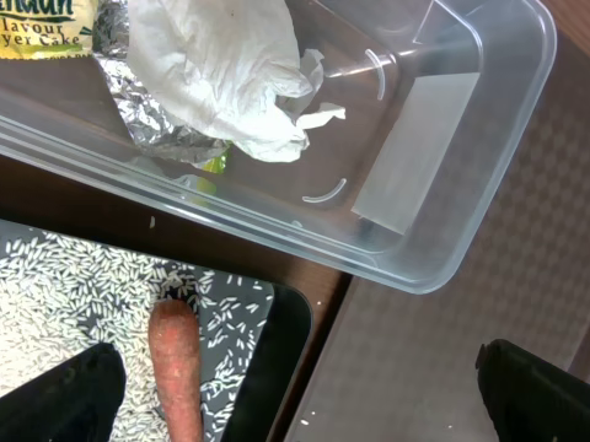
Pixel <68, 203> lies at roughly 20.6 cm from the camera.
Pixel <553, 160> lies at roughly 31.5 cm from the camera.
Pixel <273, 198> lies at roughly 24.4 cm from the camera.
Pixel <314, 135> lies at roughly 24.4 cm from the camera.
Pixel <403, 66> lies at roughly 24.5 cm from the camera.
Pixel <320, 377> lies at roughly 28.6 cm from the camera.
